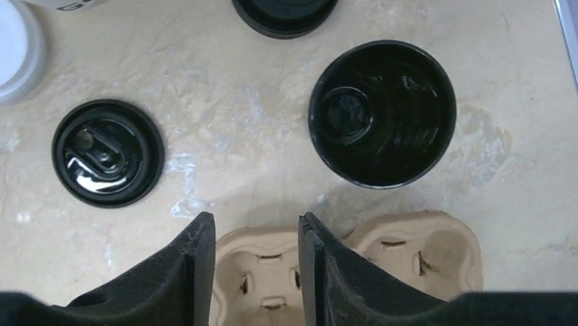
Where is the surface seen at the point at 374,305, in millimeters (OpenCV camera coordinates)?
(14, 24, 70)

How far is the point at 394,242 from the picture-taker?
14.14 inches

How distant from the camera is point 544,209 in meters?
0.397

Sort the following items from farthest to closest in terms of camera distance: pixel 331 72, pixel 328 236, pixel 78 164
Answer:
pixel 78 164 > pixel 331 72 > pixel 328 236

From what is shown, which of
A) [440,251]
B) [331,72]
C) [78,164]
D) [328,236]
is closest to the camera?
[328,236]

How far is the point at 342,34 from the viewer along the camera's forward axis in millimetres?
353

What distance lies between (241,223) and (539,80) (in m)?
0.289

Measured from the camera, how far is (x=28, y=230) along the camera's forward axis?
0.335m

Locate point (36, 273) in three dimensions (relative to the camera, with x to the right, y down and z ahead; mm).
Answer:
(-216, 94, 339)

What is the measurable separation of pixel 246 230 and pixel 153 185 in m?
0.088

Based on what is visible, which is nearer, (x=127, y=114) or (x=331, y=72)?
(x=331, y=72)

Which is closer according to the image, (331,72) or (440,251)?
(331,72)

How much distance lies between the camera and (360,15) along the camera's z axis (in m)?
0.353

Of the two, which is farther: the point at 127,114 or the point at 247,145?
the point at 247,145

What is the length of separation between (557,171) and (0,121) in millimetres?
482

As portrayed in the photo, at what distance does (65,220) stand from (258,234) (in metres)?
0.169

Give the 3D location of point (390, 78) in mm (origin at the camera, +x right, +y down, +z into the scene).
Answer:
(65, -54, 275)

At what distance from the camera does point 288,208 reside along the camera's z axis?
0.364m

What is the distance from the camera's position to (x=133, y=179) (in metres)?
0.325

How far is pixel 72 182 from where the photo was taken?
0.318 metres

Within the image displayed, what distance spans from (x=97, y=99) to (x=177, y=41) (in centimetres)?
7.9

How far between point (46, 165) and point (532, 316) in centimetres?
36.9

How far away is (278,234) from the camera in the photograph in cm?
30.5
